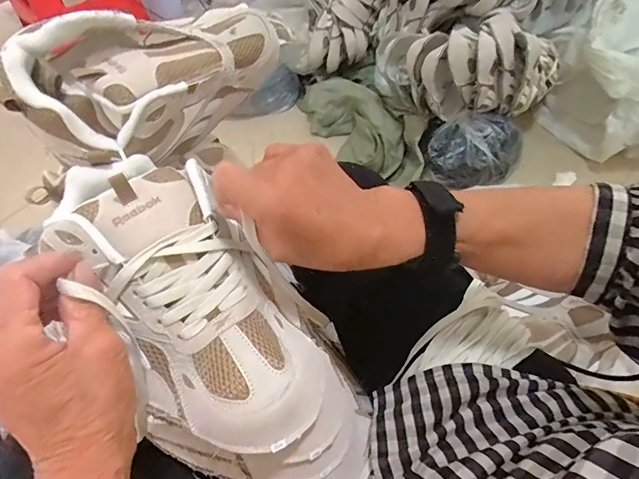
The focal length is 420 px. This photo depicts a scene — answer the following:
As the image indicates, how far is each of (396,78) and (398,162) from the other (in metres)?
0.22

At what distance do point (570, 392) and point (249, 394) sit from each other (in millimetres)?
282

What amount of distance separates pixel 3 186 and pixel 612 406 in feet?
4.86

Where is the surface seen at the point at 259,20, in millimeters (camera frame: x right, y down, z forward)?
(-59, -216, 414)

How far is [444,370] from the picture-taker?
1.244 ft

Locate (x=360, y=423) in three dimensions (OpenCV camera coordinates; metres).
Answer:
(0.036, 0.165, 0.377)

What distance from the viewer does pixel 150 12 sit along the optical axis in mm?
1782

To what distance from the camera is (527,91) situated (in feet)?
3.31

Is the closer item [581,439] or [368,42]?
[581,439]

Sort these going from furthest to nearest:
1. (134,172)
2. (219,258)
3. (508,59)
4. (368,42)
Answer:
(368,42)
(508,59)
(134,172)
(219,258)

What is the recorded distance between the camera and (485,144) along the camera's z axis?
1036 mm

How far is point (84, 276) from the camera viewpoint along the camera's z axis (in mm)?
246

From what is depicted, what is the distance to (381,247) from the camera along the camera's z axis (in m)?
0.28

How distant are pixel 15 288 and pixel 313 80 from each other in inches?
48.47

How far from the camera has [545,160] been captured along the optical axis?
1.09m

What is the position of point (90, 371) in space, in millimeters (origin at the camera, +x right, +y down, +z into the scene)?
(-115, 67, 211)

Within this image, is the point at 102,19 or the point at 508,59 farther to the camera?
the point at 508,59

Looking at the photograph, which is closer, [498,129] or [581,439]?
[581,439]

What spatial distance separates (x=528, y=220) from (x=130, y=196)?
276mm

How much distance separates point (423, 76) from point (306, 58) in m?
0.44

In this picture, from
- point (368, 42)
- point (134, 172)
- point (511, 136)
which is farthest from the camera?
point (368, 42)

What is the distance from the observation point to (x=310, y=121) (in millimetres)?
1293

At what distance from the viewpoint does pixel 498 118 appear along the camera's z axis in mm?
1031
